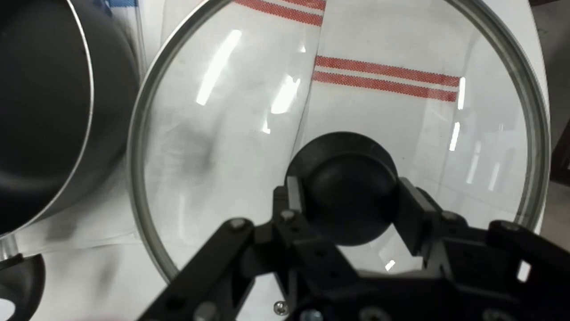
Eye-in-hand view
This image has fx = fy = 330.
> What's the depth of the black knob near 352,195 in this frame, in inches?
5.8 inches
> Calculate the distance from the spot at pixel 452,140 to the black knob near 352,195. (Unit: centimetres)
22.9 centimetres
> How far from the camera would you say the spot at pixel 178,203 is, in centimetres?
33.5 centimetres
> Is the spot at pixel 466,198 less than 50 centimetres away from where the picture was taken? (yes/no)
Yes
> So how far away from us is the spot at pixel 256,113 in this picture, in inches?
12.6 inches
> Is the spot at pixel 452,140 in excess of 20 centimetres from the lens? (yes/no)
Yes
